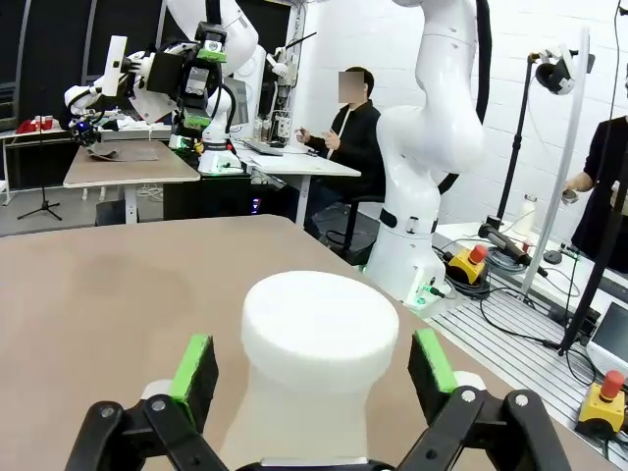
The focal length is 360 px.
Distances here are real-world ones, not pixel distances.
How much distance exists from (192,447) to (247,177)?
5.372 feet

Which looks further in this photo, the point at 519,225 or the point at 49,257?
the point at 519,225

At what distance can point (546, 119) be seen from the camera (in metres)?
2.02

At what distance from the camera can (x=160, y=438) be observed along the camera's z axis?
0.08 metres

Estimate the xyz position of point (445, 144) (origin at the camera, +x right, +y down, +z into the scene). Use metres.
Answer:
(0.221, -0.161, 0.545)

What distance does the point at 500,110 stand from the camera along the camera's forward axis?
2.32m

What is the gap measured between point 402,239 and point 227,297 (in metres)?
0.38

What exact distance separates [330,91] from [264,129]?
62.17 inches

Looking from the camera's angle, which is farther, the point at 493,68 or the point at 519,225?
the point at 493,68

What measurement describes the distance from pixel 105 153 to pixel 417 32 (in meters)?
2.81

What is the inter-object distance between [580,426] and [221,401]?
0.54 m

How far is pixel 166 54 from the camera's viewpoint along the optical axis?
0.35 m

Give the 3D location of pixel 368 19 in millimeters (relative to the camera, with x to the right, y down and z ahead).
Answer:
(600, -2393, 3259)

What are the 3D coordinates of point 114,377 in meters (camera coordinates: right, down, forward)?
(-0.176, 0.120, 0.265)

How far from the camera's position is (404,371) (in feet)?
1.10

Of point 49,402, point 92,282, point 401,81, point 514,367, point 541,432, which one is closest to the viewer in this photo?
point 541,432

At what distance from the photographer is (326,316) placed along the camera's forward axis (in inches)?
4.31

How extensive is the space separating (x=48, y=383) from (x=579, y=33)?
2965mm

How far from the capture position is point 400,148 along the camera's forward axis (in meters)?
0.64

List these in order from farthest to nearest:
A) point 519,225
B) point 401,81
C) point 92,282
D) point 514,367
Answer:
point 401,81 > point 519,225 > point 514,367 > point 92,282

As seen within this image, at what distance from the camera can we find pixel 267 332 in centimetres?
9.9

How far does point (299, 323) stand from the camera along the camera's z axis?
0.342 ft
